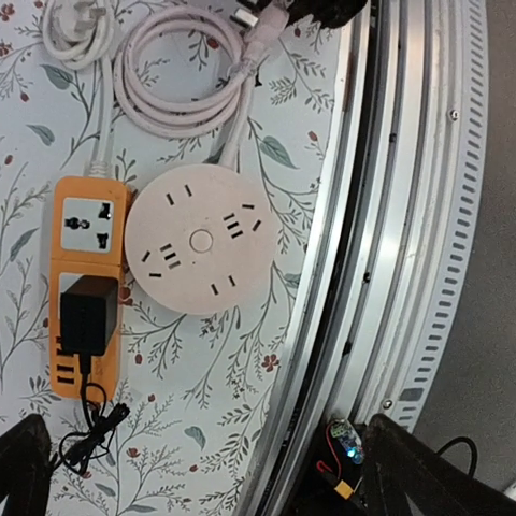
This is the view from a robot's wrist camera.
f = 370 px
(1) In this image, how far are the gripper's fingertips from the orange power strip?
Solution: 16.8 cm
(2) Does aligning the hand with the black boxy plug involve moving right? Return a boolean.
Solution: False
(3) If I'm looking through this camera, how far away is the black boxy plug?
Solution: 18.9 cm
